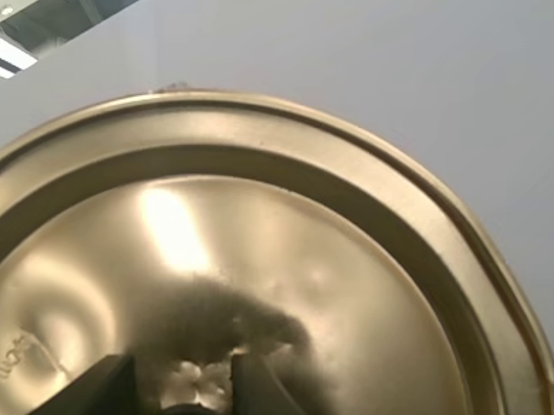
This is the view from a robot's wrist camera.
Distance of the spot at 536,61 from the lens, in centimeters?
Approximately 30.8 cm.
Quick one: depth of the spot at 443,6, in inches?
Approximately 12.4 in.
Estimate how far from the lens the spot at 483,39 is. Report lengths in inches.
Approximately 12.3 in.
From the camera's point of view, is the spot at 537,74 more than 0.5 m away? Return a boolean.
False
